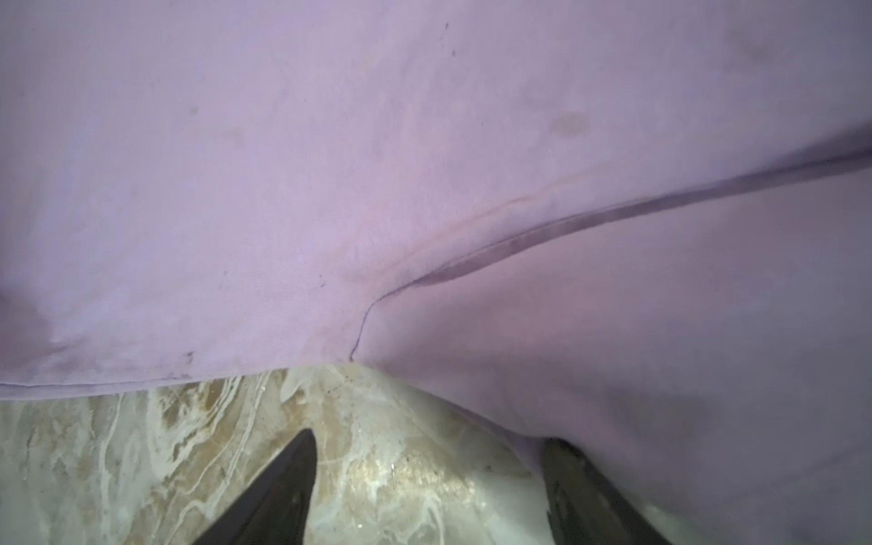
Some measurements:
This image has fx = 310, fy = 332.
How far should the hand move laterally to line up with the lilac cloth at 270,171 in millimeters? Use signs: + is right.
-75
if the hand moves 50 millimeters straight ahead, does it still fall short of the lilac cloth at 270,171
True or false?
true
